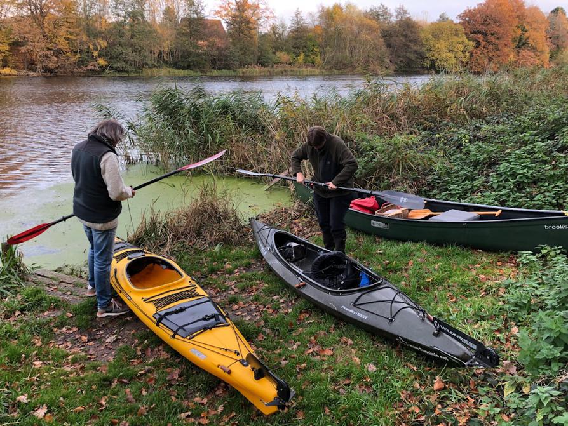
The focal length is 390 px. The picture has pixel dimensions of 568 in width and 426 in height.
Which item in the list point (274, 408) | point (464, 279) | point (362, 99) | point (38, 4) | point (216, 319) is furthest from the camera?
point (38, 4)

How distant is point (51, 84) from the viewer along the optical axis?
23250 millimetres

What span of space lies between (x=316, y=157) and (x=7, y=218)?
5.57 m

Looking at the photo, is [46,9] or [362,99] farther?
[46,9]

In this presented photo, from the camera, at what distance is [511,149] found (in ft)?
21.9

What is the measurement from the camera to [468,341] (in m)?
2.85

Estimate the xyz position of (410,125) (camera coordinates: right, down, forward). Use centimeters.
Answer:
(285, -197, 877)

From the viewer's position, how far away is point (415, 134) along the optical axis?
27.6 feet

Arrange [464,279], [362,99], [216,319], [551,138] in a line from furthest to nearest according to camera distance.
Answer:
1. [362,99]
2. [551,138]
3. [464,279]
4. [216,319]

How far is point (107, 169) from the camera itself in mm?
3334

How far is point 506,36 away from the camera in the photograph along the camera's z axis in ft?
61.7

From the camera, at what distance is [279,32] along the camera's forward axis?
3666 centimetres

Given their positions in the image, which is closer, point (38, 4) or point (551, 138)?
point (551, 138)

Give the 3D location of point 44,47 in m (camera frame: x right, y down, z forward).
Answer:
(-17.47, -12.08, 28.41)

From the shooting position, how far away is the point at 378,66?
10656 millimetres

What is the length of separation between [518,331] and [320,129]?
2.57m

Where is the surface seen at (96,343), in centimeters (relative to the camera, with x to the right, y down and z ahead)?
(-175, 122, 364)

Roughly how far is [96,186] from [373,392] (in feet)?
9.44

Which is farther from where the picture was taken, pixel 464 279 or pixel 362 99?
pixel 362 99

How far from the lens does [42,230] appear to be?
4391 millimetres

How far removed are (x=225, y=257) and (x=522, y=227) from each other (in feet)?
11.8

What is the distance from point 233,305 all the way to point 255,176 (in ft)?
14.8

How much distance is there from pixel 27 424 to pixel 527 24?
85.0 ft
